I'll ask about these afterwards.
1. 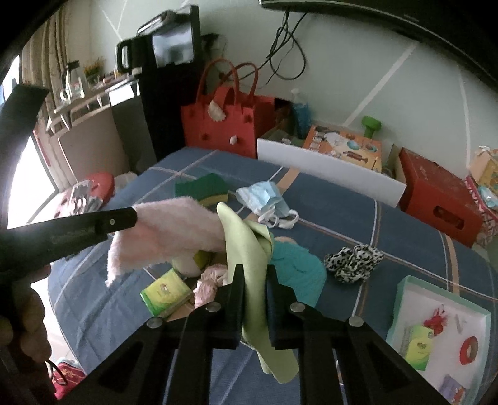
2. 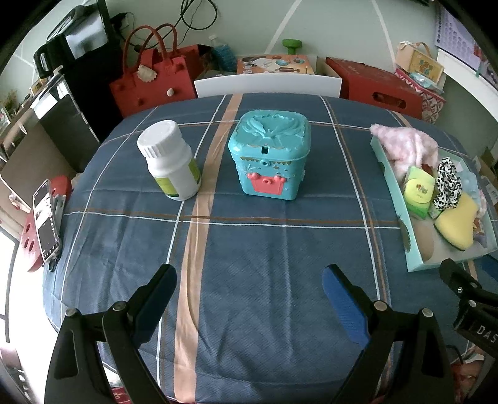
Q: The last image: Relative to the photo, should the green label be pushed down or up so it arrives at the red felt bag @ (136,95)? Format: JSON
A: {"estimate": "up"}
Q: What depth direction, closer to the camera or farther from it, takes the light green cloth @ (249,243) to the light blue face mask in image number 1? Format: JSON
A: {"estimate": "farther"}
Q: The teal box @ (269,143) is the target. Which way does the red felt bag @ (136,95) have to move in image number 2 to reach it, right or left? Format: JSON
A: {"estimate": "right"}
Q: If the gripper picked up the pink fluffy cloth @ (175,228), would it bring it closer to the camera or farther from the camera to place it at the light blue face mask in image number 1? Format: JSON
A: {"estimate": "farther"}
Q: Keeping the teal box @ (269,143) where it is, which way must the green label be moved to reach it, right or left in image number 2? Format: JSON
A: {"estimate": "right"}
